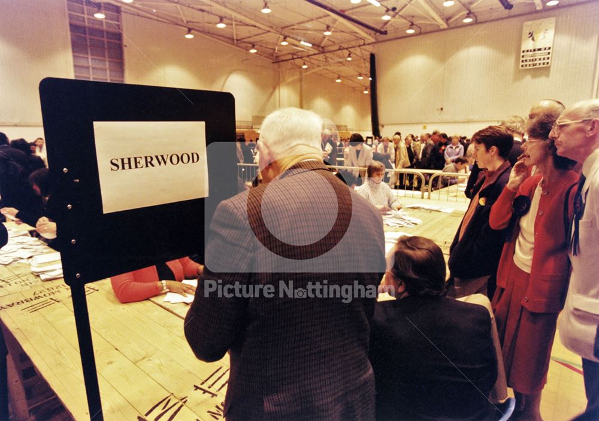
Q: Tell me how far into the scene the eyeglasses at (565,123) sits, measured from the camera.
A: 1.66 m
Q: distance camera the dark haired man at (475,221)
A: 2.13 m
